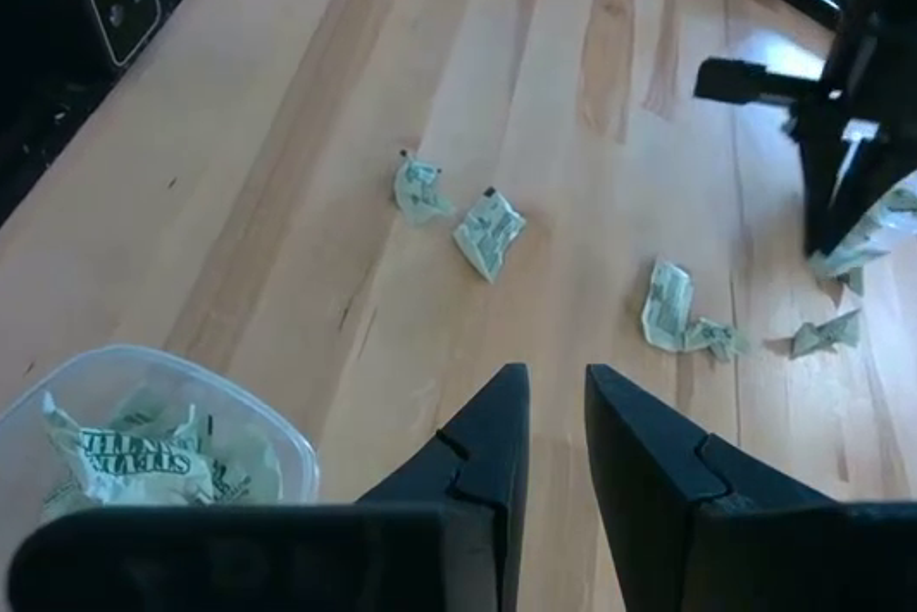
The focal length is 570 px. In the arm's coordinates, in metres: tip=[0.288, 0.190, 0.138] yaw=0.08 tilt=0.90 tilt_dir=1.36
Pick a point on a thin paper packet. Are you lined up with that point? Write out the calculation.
Thin paper packet: at (490, 226)
Where the gripper would land if it went straight down: (416, 503)
Error right in the image ≈ 0.028 m
Error up in the image ≈ 0.145 m
Image right, in the arm's axes = (cos(yaw), sin(yaw)) = (cos(0.08), sin(0.08)) = (0.997, 0.080)
Image up, in the arm's axes = (-sin(yaw), cos(yaw)) = (-0.080, 0.997)
Move = error right × image right + error up × image up = 0.028 × (0.997, 0.080) + 0.145 × (-0.080, 0.997) = (0.016, 0.147) m
Target = tip + move = (0.288, 0.190) + (0.016, 0.147) = (0.304, 0.337) m
Length of the move = √(0.016² + 0.147²) = 0.148 m
Lined up (within 0.02 m)? 0.148 ≥ 0.02, so no
